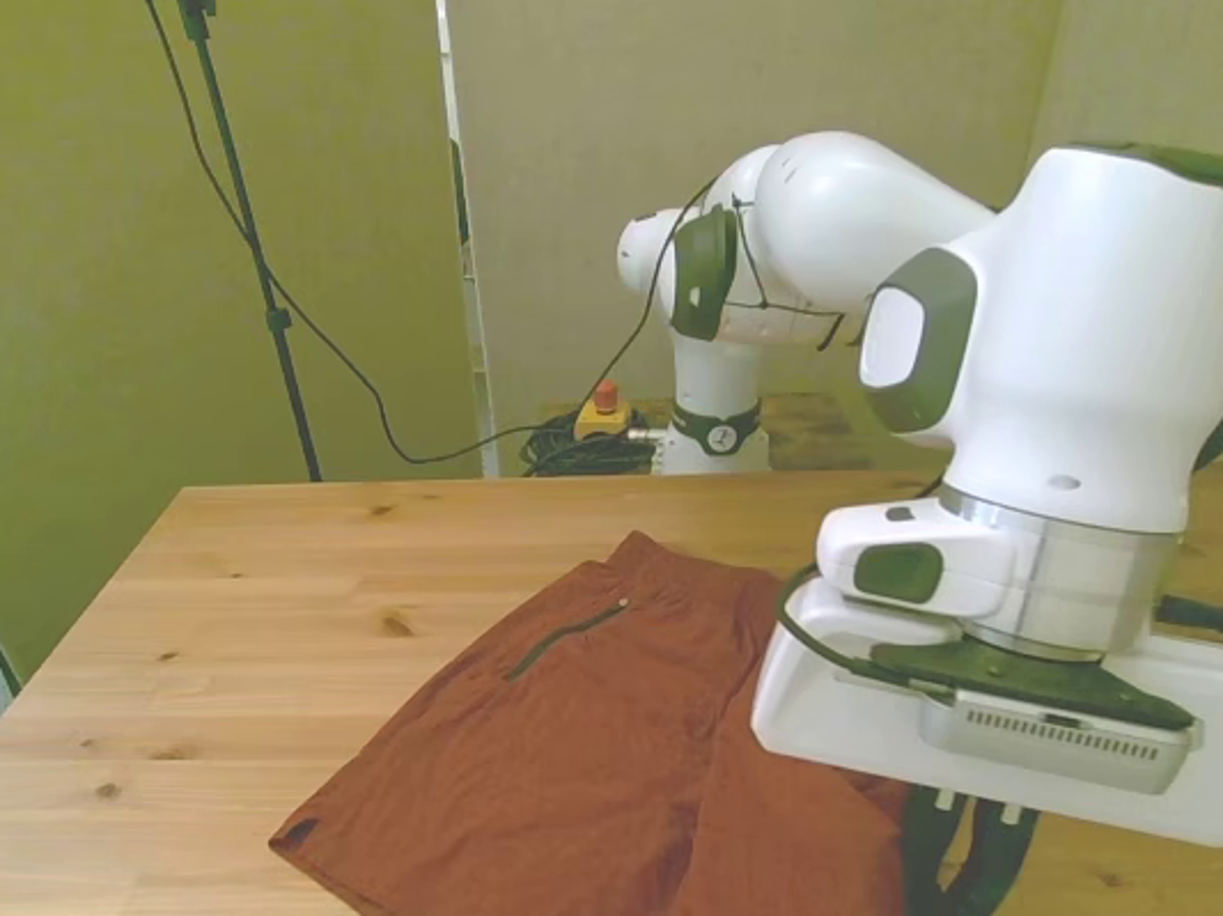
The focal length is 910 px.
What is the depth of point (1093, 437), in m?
0.316
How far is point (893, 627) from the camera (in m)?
0.359
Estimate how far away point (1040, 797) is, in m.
0.369
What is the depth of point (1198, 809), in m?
0.356
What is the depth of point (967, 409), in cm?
35.9
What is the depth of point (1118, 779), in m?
0.360
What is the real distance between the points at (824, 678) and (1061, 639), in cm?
9.0
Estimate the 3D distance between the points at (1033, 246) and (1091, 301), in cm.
3.2
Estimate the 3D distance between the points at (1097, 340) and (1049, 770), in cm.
17.0
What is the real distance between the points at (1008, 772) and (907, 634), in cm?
7.2
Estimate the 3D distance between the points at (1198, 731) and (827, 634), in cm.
14.5
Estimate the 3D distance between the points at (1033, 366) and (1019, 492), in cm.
4.5
